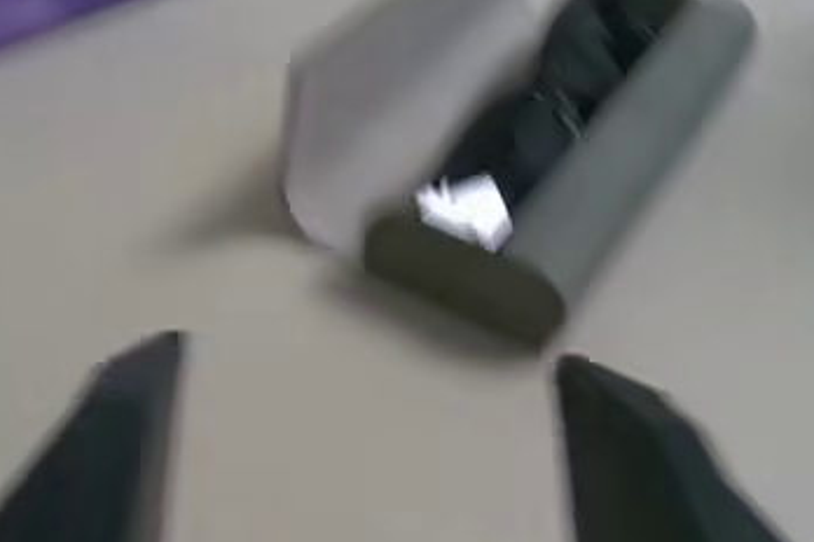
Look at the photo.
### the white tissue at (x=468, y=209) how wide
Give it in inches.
0.9 in

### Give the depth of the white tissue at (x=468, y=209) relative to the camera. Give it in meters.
0.231 m

